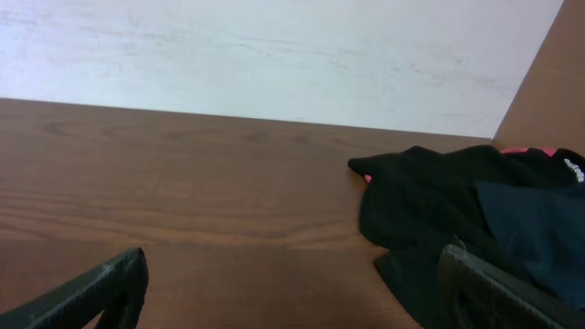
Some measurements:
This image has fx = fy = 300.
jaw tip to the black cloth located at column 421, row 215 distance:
31.6 centimeters
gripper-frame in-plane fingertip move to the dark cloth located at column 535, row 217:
right 27.6 centimeters, then down 12.3 centimeters
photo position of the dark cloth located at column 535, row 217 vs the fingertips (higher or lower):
higher
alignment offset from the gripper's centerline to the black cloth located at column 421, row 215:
right 16.1 centimeters, then down 13.8 centimeters
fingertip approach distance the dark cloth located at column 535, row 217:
20.7 centimeters
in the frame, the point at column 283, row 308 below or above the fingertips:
below
